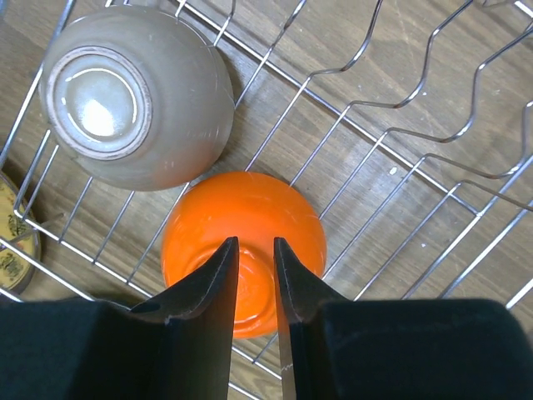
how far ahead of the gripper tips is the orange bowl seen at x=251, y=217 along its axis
Approx. 3.5 cm
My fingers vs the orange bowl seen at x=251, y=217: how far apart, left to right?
Left: 0.4 cm
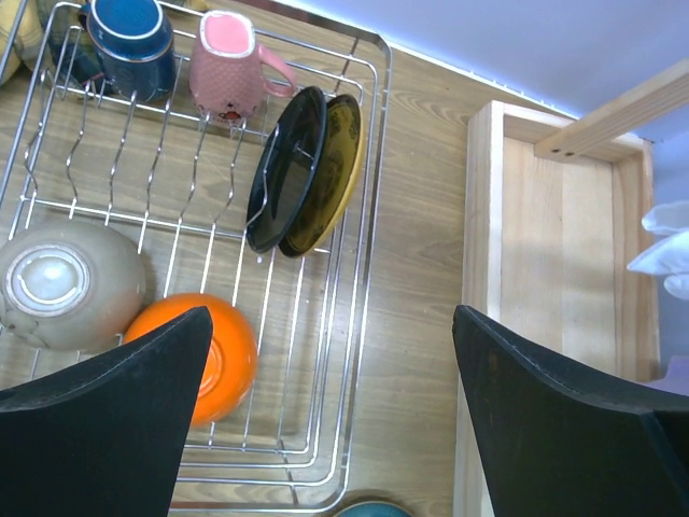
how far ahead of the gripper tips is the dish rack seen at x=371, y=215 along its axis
Approx. 23.0 cm
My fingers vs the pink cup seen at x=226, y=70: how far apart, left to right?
Left: 9.1 cm
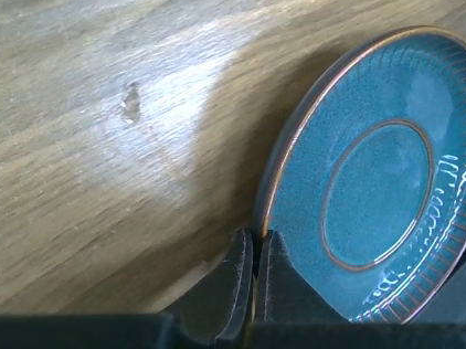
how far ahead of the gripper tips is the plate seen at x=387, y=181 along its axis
Approx. 4.5 cm
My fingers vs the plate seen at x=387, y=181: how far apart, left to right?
Right: 5.4 cm
